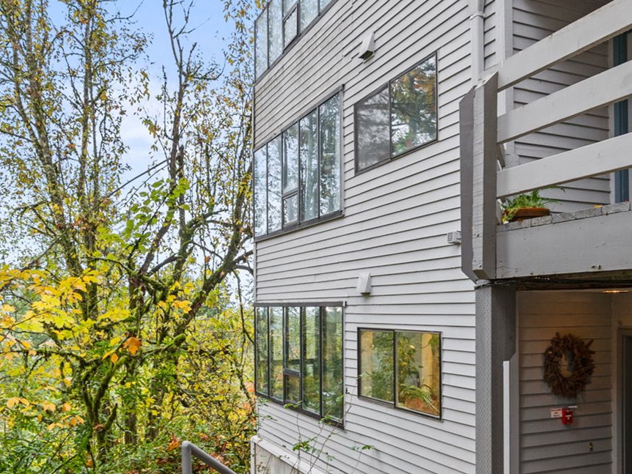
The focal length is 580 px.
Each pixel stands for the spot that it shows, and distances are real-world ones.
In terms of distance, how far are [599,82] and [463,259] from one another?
127 cm

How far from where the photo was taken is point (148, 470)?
4.64 meters

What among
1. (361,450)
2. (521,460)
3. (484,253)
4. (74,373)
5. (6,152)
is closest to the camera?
(484,253)

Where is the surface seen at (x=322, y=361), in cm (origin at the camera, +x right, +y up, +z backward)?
(10, -186, -829)

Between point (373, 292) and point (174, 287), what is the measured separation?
2.52m

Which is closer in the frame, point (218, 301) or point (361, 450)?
point (361, 450)

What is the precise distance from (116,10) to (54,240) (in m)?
5.14

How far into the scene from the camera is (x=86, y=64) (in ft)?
42.5

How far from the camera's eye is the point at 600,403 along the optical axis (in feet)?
17.8

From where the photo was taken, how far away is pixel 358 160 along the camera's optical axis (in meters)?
7.52

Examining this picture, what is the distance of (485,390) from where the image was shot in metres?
3.56

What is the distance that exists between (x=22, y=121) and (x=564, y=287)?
1143 cm

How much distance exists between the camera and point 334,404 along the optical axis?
781 cm

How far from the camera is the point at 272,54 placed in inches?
443

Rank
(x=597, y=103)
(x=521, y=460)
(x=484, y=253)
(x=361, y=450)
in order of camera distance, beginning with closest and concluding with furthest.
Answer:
(x=597, y=103) < (x=484, y=253) < (x=521, y=460) < (x=361, y=450)

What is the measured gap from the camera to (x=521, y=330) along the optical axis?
17.0 feet

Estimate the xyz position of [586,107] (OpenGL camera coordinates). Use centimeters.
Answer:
(143, 66, -313)

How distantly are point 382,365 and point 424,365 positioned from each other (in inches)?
35.2

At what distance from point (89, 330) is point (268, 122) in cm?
572

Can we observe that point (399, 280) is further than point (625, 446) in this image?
Yes

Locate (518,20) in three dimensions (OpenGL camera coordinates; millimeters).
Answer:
(1852, 1917, -5501)

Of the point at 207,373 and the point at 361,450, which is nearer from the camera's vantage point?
the point at 361,450

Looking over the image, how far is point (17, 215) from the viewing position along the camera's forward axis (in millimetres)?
12237
